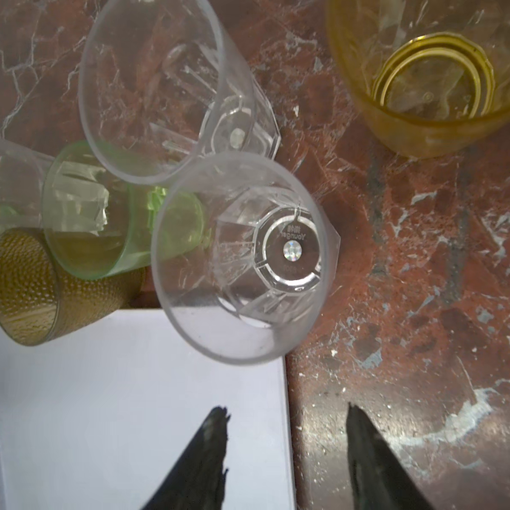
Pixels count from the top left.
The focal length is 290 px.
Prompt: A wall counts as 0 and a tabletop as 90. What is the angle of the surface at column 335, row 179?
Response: 90°

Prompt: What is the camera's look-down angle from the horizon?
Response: 64°

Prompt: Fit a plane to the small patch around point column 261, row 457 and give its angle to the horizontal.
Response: 1°

